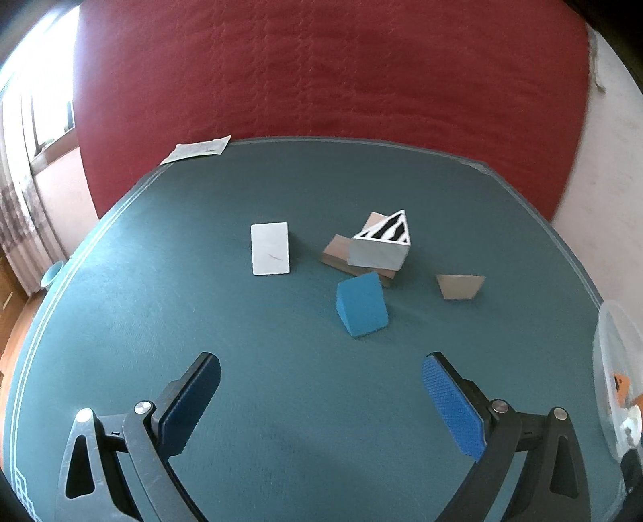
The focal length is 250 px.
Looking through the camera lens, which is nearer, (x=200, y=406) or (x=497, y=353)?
(x=200, y=406)

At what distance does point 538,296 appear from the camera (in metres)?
0.22

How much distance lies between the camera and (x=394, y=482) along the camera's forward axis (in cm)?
10.9

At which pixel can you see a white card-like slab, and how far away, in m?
(270, 249), 0.226 m

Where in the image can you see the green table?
(281, 402)

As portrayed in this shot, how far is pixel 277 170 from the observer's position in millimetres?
373

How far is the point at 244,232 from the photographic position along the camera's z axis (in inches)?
10.41

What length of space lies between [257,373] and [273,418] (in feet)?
0.11

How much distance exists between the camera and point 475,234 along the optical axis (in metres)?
0.29

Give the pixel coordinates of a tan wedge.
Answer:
(460, 286)

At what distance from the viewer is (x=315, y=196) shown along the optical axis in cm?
31.9

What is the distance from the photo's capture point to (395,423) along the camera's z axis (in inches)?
5.42

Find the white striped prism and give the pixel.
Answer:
(382, 245)

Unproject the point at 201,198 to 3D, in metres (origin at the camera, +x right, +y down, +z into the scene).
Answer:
(-0.182, -0.120, 0.318)

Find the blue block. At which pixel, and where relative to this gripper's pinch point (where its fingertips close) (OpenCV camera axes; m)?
(362, 310), offset (0.027, -0.012, 0.051)

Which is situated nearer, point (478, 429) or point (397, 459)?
point (478, 429)

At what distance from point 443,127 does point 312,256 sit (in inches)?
23.65

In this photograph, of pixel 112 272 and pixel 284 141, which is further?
pixel 284 141

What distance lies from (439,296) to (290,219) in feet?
0.60

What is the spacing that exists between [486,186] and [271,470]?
56.6 cm

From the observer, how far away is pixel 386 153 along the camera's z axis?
1.527ft

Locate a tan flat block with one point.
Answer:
[342,251]

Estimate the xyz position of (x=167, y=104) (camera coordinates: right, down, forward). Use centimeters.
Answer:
(-40.4, -44.9, 41.7)
